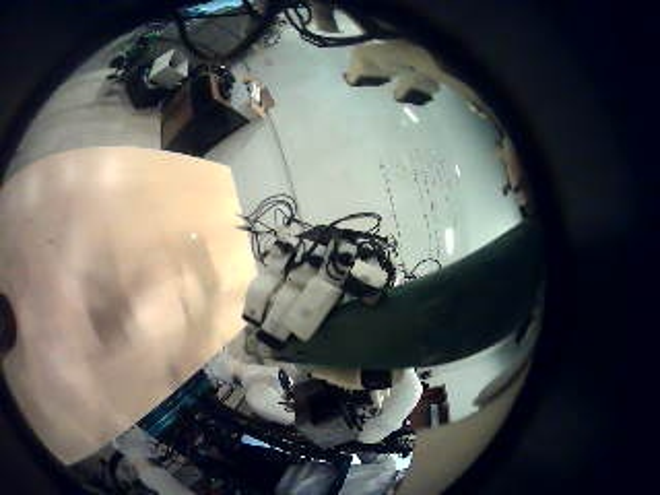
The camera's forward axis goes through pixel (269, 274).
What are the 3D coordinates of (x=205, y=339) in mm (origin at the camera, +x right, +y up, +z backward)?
(-218, -223, -483)

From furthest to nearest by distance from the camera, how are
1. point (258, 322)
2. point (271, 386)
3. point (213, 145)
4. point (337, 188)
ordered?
point (213, 145) → point (337, 188) → point (271, 386) → point (258, 322)

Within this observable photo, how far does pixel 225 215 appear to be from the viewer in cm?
63.1

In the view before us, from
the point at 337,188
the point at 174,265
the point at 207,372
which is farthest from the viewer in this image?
the point at 337,188

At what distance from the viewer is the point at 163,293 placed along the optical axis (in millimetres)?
385

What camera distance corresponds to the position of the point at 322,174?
85.9cm

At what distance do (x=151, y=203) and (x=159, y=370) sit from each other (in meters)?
0.483

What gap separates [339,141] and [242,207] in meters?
0.883

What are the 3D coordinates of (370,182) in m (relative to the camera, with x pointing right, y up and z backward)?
(0.611, 0.556, -0.734)

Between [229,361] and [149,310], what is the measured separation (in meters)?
0.333

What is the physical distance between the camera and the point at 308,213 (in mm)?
993

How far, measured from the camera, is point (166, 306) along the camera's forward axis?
0.385 meters

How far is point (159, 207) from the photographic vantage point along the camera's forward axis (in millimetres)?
383

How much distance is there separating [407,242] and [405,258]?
103 millimetres

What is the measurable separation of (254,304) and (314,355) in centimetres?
5.6

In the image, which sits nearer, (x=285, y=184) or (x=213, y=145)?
(x=285, y=184)

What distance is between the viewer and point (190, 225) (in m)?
0.480

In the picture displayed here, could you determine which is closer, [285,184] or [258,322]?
[258,322]

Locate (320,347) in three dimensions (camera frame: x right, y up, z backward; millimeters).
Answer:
(27, -38, -73)

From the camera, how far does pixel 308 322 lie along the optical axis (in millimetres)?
72

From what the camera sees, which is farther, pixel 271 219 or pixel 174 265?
pixel 271 219

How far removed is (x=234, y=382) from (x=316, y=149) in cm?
133.2

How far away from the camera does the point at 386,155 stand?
61.8cm
